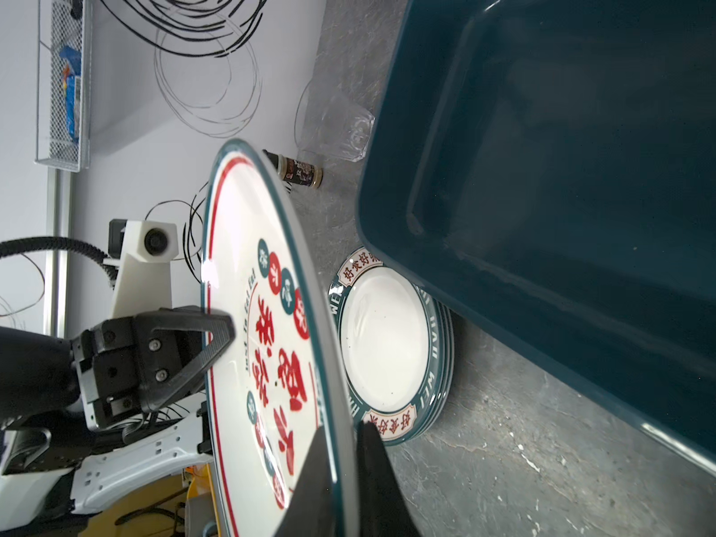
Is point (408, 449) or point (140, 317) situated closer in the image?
point (140, 317)

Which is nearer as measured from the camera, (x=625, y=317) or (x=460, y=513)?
(x=625, y=317)

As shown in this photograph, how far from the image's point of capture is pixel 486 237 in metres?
0.262

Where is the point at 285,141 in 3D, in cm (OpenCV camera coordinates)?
(-16.7, -27.1, 67.9)

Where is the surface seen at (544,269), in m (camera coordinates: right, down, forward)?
(0.134, 0.001, 0.224)

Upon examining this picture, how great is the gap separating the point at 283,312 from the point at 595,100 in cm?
23.5

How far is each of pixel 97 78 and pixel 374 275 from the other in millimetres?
573

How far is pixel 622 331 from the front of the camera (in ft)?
0.617

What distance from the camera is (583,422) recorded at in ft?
0.672

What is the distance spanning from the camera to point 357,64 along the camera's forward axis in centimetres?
46.8

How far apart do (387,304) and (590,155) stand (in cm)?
21.3

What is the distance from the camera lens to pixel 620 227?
7.58 inches

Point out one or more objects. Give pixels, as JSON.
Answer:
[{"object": "clear cup", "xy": [332, 126]}]

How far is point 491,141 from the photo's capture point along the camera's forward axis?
26.2cm

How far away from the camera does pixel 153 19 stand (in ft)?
1.656

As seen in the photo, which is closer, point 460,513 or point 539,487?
point 539,487

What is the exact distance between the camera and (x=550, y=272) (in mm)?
221

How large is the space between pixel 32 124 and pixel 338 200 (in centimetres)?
51.8
